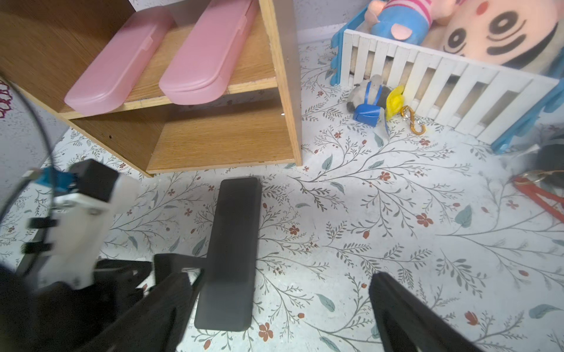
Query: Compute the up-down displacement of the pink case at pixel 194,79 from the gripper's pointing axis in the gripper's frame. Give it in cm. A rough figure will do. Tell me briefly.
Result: Go 8 cm up.
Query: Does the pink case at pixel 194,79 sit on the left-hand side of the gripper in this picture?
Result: yes
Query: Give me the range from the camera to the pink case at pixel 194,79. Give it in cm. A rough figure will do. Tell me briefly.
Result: That's 20 cm.
